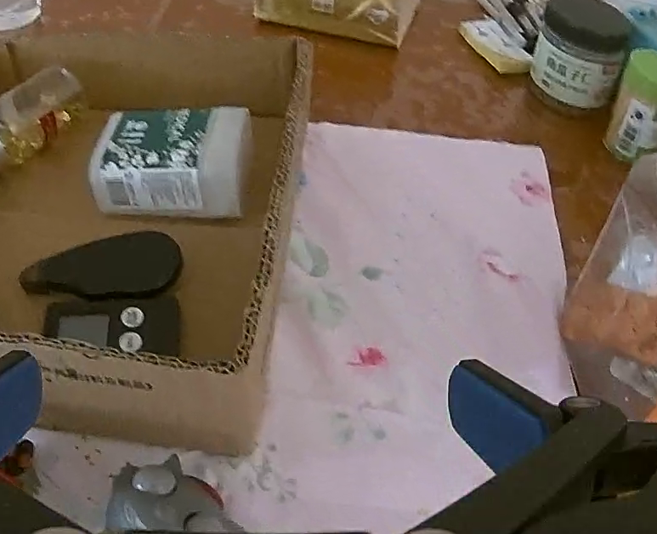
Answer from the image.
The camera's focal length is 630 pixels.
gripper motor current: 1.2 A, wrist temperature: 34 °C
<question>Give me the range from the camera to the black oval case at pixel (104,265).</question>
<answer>0.305 m.</answer>
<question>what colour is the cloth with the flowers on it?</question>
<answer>it's a pale pink.</answer>
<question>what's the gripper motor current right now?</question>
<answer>1.2 A</answer>
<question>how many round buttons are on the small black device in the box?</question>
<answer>there are two round buttons on it.</answer>
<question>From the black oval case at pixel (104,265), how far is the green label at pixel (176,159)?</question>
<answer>0.067 m.</answer>
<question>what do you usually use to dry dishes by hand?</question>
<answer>a tea towel</answer>
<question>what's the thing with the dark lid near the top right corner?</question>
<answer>it's a jar with a pale label.</answer>
